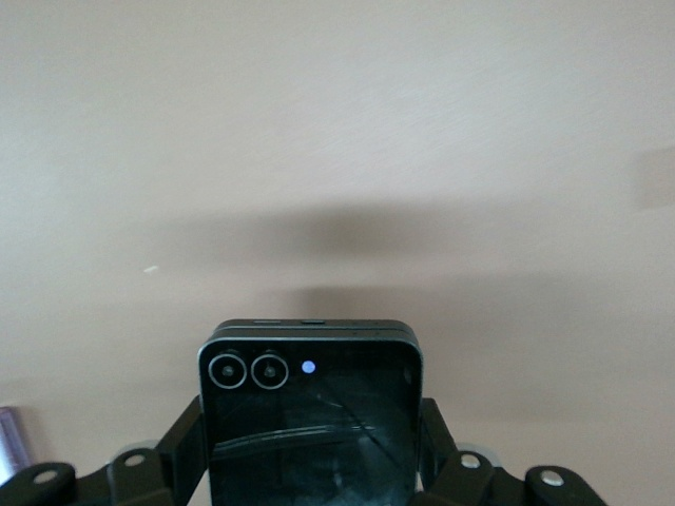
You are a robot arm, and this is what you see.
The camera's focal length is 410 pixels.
### Is the small dark flip phone at pixel (x=311, y=423) in excess of 20 centimeters from the lens?
(1) No
(2) Yes
1

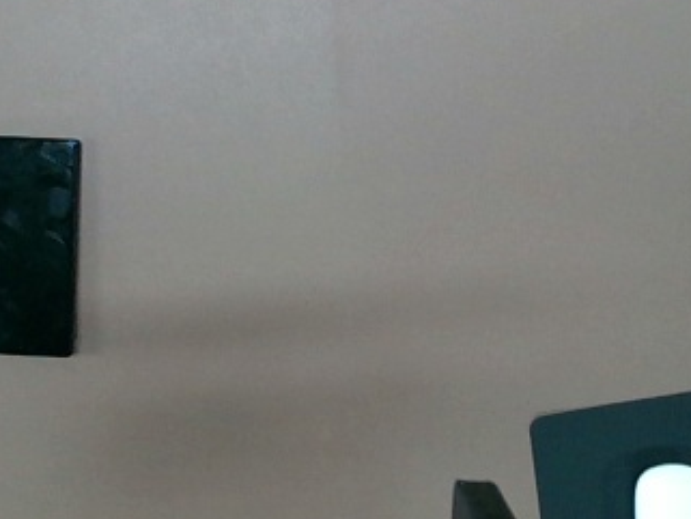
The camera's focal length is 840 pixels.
### Is the slab at pixel (x=29, y=244) in excess of 140 centimeters from the lens?
(1) No
(2) Yes
1

